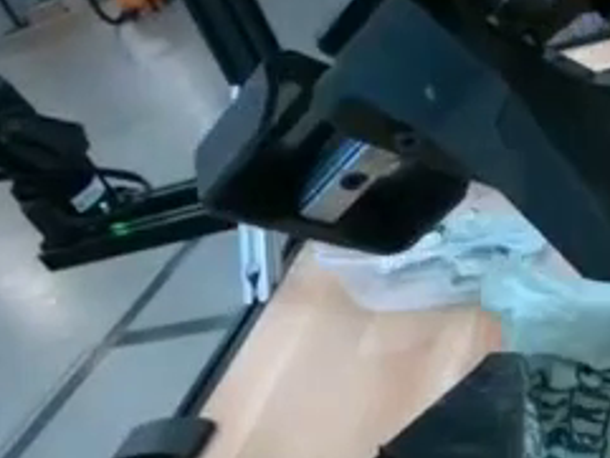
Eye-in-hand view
Compute the norm of the vector from pixel (x=340, y=196) to the sachet at (x=573, y=456). I need it in centimeters.
=> Approx. 8.2 centimeters.
Compute the norm of the vector from pixel (x=570, y=441) to pixel (x=54, y=173). I need it in centimeters.
=> Approx. 66.8 centimeters.
Compute the norm of the vector from pixel (x=421, y=24) to pixel (x=393, y=145). I need it in centimeters.
=> Approx. 2.5 centimeters.
Compute the norm of the vector from pixel (x=401, y=350) to pixel (x=342, y=44). I need it in centimeters.
=> Approx. 30.1 centimeters.
Which one is closer to the lens, pixel (x=340, y=196) or the sachet at (x=573, y=456), in this image?
=> The sachet at (x=573, y=456).
How much further away from here is pixel (x=393, y=145) than pixel (x=570, y=441) in centimeters?
=> Approx. 4.0 centimeters.
What's the range from the camera to pixel (x=342, y=44) in centimeters?
=> Approx. 14.9 centimeters.
What's the z-distance of pixel (x=54, y=173) from the camera in centimeters?
=> Approx. 73.1 centimeters.
